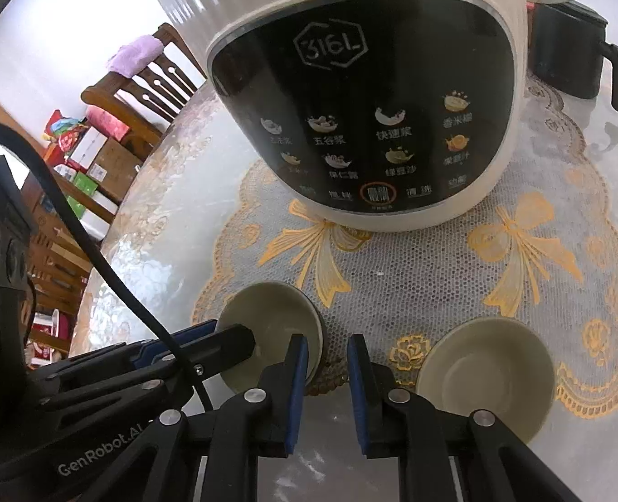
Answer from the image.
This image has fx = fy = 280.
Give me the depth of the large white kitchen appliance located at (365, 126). ~8.1 cm
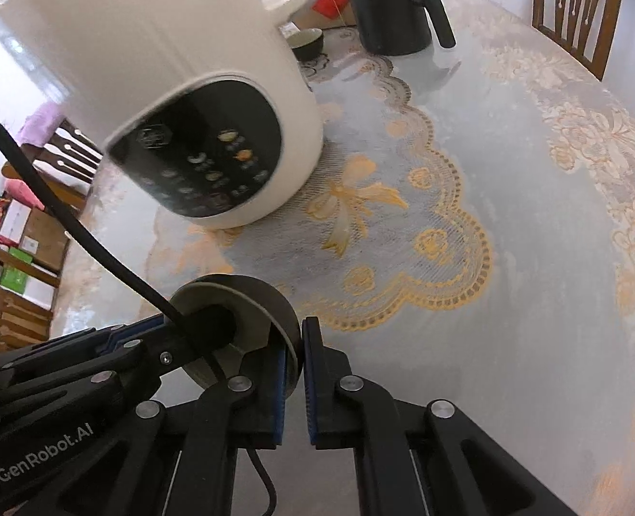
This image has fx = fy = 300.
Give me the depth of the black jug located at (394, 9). ~22.6 cm
